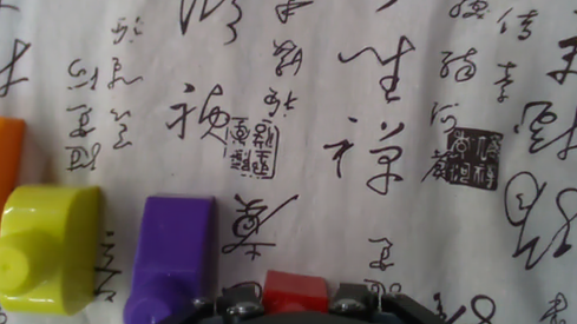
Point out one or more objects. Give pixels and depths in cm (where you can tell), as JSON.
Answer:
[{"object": "red brick", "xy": [296, 290]}, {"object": "yellow-green brick", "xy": [46, 248], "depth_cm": 23.9}, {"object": "purple brick", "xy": [170, 263], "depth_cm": 25.0}]

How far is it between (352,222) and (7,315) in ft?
0.611

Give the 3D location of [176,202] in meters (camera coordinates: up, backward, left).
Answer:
(-0.020, -0.264, 0.055)

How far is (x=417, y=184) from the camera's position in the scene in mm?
278

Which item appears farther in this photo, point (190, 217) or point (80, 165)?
point (80, 165)

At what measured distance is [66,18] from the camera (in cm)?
28.0

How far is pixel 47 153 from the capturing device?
0.928 feet

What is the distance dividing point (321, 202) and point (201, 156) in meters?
0.068

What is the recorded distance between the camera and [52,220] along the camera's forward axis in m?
0.248

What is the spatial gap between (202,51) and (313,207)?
101 mm

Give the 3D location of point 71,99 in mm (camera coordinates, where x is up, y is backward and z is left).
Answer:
(33, -282, 113)

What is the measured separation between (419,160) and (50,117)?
194 mm

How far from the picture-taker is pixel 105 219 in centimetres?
28.3

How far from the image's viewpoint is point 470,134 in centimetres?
27.6

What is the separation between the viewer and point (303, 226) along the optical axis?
282mm

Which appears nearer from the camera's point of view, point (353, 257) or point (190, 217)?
point (190, 217)

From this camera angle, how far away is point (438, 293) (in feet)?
0.922
